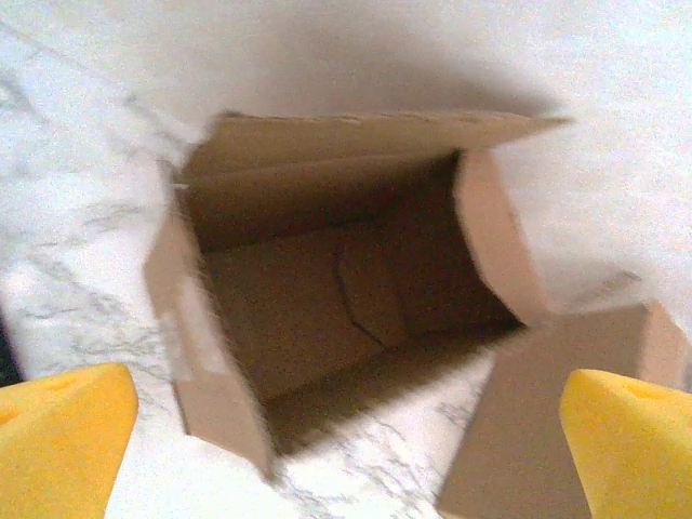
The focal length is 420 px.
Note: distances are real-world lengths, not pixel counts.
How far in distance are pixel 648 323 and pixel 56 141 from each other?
0.51 metres

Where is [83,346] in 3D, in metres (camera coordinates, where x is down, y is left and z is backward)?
(0.063, 0.184, -0.297)

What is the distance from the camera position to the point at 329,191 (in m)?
0.29

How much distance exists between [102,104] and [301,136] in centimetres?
26.3

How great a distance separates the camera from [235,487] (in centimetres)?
32.0

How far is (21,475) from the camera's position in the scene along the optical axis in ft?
0.21

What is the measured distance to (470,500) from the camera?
384mm

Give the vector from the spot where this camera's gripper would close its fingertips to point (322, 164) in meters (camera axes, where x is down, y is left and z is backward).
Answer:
(-0.080, 0.013, -0.133)

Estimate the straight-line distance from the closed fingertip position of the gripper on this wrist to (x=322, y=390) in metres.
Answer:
0.21

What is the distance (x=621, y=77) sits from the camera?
246 millimetres

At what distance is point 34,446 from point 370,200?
0.30 meters

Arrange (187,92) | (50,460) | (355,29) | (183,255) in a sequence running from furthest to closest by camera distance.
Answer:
1. (187,92)
2. (355,29)
3. (183,255)
4. (50,460)

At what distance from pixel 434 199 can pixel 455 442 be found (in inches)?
10.09

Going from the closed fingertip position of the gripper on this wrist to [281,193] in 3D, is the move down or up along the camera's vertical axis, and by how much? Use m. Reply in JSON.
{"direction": "up", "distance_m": 0.069}

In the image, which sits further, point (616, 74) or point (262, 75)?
point (262, 75)

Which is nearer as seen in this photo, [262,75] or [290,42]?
[290,42]

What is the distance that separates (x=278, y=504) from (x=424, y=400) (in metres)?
0.17

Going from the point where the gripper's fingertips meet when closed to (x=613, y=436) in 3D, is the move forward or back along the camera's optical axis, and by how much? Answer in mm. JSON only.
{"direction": "back", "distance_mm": 17}

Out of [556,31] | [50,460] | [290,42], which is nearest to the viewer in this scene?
[50,460]

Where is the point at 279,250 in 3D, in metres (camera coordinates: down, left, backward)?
(-0.007, 0.059, -0.384)

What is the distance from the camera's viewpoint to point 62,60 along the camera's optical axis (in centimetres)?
34.2

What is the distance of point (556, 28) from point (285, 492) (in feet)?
1.21

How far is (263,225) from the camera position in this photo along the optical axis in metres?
0.32

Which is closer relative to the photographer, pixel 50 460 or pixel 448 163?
pixel 50 460

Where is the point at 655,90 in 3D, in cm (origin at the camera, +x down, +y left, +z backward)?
(-9.9, -18.5, -24.8)

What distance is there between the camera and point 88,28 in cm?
30.9

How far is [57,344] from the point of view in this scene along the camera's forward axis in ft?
0.95
